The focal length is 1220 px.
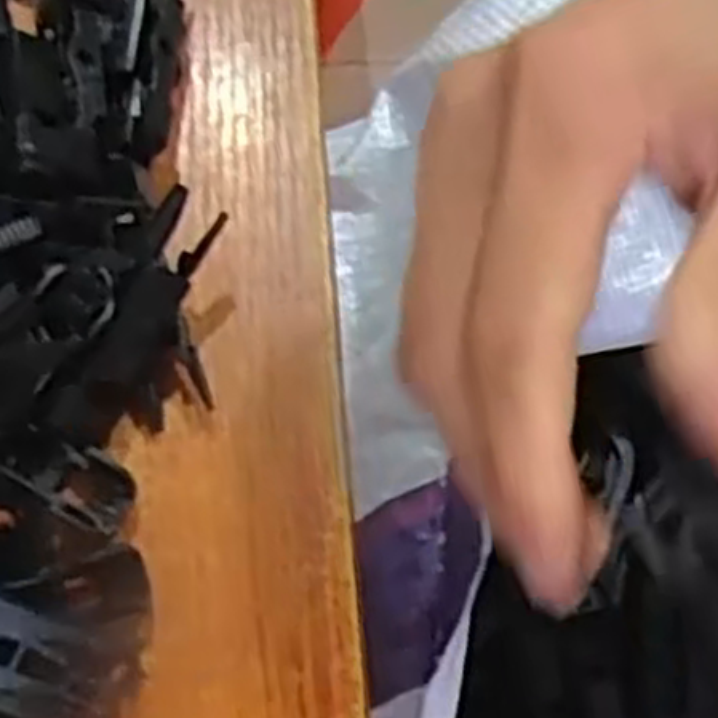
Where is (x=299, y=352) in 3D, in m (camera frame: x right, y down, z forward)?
(-0.013, -0.002, 0.262)

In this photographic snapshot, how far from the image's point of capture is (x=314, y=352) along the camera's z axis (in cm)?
26.2

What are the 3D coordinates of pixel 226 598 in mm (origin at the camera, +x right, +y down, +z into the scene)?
(-27, 47, 244)

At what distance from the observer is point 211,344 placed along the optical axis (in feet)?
0.853

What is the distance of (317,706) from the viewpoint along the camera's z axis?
0.787 feet

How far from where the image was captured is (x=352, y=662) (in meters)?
0.243

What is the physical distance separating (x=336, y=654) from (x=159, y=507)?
0.046m

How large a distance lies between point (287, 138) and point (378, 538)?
122mm

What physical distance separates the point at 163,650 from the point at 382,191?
0.170 m

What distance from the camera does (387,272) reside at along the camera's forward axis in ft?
1.201

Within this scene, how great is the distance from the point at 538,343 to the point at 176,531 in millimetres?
99

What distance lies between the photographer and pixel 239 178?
0.274 meters

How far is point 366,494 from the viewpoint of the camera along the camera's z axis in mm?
355

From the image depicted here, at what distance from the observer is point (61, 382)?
24.0cm

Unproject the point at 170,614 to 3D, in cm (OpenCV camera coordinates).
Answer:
(-3.7, 5.0, 24.3)

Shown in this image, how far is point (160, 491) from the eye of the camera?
25.1cm
